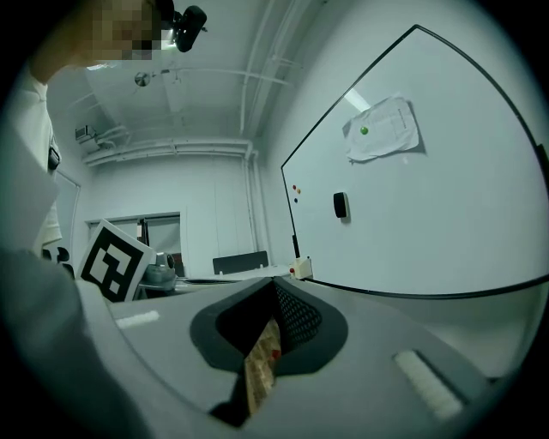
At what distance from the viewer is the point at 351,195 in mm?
517

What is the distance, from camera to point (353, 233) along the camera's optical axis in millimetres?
515

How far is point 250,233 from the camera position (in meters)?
2.053

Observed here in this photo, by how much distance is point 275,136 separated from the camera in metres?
1.960

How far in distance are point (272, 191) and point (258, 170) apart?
0.535 m

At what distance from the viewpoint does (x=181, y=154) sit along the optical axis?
1954 mm

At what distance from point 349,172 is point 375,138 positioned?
0.588ft

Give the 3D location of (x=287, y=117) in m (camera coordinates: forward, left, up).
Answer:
(1.551, -0.187, 1.392)

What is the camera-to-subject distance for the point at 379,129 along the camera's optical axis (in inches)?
13.86

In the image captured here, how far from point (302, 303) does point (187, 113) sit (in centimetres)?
311.9

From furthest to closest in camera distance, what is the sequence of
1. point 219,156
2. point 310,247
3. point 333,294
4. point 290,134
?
1. point 219,156
2. point 290,134
3. point 310,247
4. point 333,294

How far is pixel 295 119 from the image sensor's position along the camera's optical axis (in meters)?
1.395

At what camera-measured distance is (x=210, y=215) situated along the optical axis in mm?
1921

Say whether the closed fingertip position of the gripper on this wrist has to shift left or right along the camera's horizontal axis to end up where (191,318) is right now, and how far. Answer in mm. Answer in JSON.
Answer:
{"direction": "left", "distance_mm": 32}

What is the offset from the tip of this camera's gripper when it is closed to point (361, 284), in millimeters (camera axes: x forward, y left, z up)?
(364, -391, -247)

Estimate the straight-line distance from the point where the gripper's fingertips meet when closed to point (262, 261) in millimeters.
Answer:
1911

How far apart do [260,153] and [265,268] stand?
85.74 inches

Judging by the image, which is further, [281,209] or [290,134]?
[281,209]

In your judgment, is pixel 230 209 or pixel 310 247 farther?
pixel 230 209

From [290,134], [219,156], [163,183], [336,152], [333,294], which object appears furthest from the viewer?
[219,156]

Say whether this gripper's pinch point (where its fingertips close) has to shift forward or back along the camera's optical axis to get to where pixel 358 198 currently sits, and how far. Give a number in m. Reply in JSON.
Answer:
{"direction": "forward", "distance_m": 0.382}

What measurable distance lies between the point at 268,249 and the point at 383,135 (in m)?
1.954

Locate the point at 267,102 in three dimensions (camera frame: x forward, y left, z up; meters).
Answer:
(1.905, 0.131, 2.071)

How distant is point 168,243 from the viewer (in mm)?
1757

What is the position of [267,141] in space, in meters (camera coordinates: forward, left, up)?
(2.319, 0.141, 1.451)

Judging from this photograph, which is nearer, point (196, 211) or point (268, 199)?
point (196, 211)

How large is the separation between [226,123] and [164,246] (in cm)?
261.6
